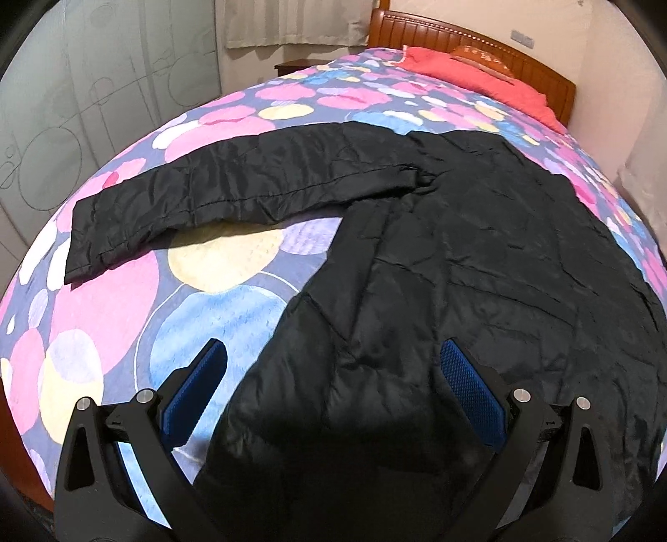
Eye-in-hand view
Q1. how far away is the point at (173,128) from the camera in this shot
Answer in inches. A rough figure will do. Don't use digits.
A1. Fourteen inches

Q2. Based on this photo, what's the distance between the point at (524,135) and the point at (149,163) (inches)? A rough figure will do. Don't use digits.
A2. Thirty-six inches

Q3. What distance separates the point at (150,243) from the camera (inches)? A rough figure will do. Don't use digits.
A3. Eight inches

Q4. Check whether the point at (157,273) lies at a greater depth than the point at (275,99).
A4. No

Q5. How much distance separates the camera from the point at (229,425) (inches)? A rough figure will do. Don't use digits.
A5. Four inches

